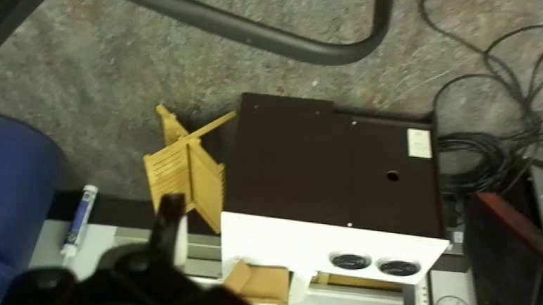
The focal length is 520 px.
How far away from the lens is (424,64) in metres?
1.481

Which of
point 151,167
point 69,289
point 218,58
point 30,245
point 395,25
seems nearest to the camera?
point 69,289

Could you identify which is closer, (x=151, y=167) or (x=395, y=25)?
(x=395, y=25)

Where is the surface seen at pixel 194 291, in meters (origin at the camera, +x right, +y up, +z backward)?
(-0.015, -0.027, -0.098)

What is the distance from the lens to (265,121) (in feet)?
5.187

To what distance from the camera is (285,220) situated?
4.616 feet

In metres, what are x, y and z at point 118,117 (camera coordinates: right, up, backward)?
(-0.559, 0.127, -1.845)

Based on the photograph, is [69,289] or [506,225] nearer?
[69,289]

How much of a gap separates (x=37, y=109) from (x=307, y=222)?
1139mm

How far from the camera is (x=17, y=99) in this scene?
184.4 centimetres

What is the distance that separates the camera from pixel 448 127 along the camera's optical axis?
1.689 meters

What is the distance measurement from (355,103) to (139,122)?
771 millimetres

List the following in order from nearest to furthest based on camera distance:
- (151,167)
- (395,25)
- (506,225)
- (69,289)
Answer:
1. (69,289)
2. (506,225)
3. (395,25)
4. (151,167)

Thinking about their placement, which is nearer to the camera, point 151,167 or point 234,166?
point 234,166

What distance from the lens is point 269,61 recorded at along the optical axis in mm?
1528

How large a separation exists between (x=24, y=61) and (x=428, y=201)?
1.347 m

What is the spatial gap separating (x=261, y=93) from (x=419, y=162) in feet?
1.704

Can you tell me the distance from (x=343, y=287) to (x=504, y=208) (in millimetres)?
1935

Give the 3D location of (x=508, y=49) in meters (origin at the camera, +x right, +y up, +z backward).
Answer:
(0.611, 0.269, -1.413)

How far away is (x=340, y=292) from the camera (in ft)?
6.559

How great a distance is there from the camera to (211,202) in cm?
189.7

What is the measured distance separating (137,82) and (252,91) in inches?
15.00

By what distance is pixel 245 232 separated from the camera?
148.4cm
